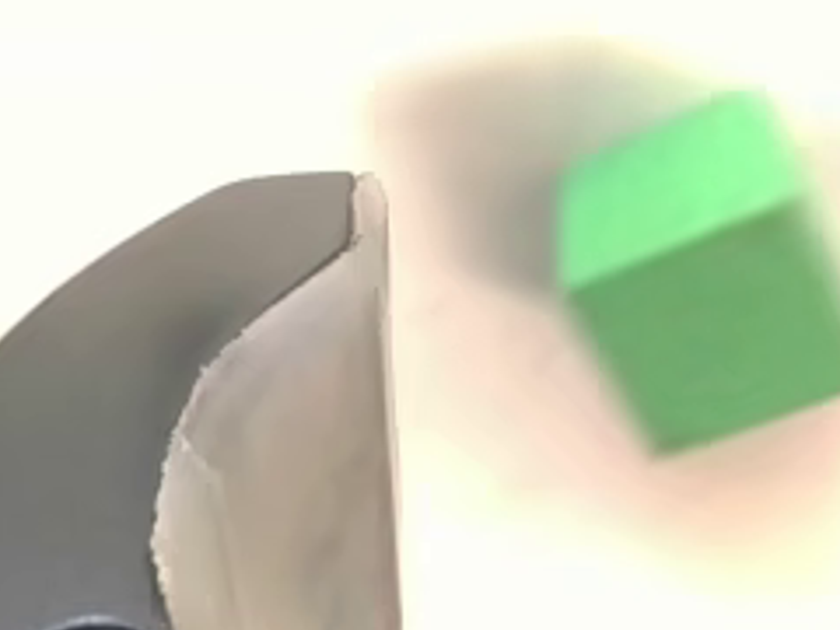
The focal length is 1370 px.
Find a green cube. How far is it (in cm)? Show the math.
Location: (705, 288)
Endpoints: (648, 135), (755, 420)
Size in pixels = √((755 - 648)² + (420 - 135)²) = 304 px
Actual size ≈ 5.3 cm
Depth = focal length × actual size / size in pixels = 1370 × 5.3 / 304 = 23.9 cm
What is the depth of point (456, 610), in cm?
32.6
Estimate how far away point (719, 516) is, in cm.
30.1
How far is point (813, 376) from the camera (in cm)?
22.5
